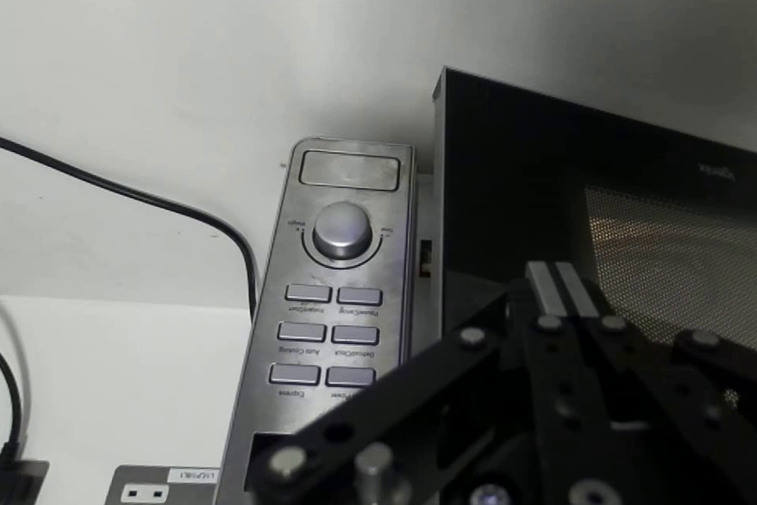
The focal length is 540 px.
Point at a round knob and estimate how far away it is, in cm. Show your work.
Position in the image: (343, 230)
Endpoints: (312, 230), (372, 230)
Size in the image = 372 - 312 = 60 px
True size ≈ 3.2 cm
Distance from the camera = focal length · true size / size in the image = 540 · 3.2 / 60 = 28.8 cm
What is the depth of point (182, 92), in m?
0.329
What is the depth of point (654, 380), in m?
0.100
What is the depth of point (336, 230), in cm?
29.5
